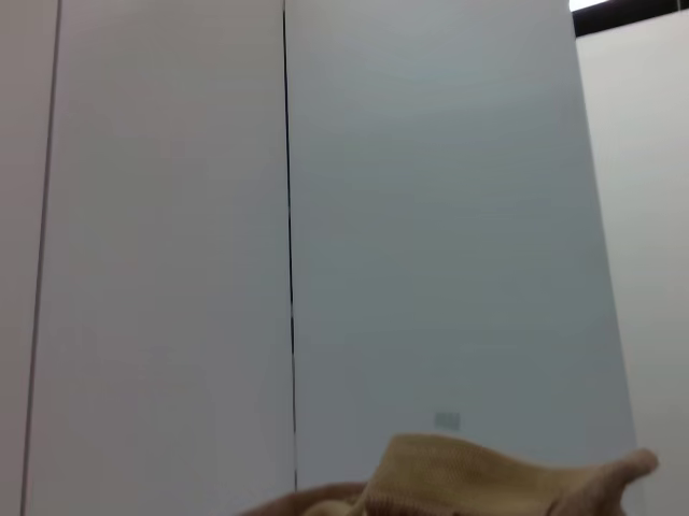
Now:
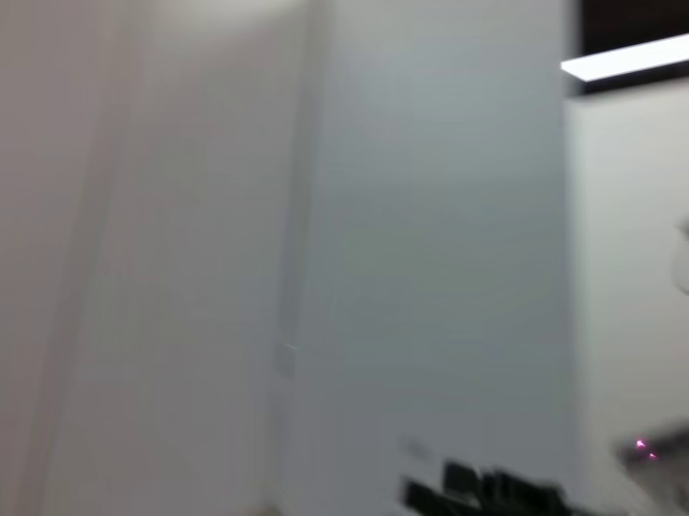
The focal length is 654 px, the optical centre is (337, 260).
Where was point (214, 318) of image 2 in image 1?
[157, 273]
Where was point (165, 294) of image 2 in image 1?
[94, 247]
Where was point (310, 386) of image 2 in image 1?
[274, 341]
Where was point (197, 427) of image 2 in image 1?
[148, 393]
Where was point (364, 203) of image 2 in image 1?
[318, 141]
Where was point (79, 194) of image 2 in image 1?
out of view
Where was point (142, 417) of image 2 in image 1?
[80, 387]
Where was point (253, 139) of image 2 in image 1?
[185, 71]
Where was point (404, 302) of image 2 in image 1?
[368, 243]
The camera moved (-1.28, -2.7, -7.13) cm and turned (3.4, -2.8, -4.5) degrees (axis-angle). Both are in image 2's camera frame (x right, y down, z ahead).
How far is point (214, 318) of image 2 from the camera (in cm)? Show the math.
Same point in image 1: (157, 273)
Lens distortion: small
With the camera's turn undone = (157, 273) rotated by (-3.4, 2.8, 4.5) degrees = (189, 299)
Disparity in x = 189 - 214 = -25 px
Pixels from centre = 189 - 337 = -148 px
Depth = (focal length * move right - pixels from centre * move ahead) / disparity = (654 * (-1.28) - (-148) * (-7.13)) / (-25) = (-837.12 - 1055.24) / (-25) = -1892.36 / (-25) = 75.7 cm
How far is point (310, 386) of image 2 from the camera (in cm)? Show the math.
Same point in image 1: (274, 341)
Lens distortion: small
With the camera's turn undone = (274, 341) rotated by (-3.4, 2.8, 4.5) degrees = (298, 376)
Disparity in x = 298 - 310 = -12 px
Pixels from centre = 298 - 337 = -39 px
Depth = (focal length * move right - pixels from centre * move ahead) / disparity = (654 * (-1.28) - (-39) * (-7.13)) / (-12) = (-837.12 - 278.07) / (-12) = -1115.19 / (-12) = 92.9 cm
